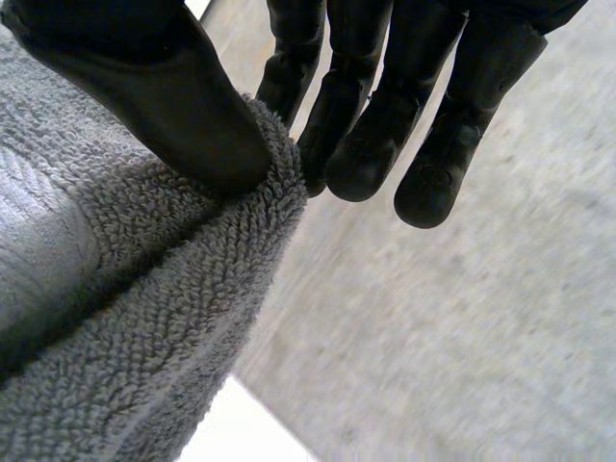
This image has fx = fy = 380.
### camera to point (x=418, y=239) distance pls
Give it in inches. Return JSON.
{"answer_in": 24.3}

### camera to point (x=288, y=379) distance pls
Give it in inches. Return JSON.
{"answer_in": 26.5}

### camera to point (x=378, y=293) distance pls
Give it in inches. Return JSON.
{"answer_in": 24.8}

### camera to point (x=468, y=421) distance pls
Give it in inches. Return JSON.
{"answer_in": 21.5}

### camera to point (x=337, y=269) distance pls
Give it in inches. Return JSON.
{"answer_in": 26.3}

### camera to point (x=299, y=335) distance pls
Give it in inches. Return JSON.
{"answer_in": 26.7}

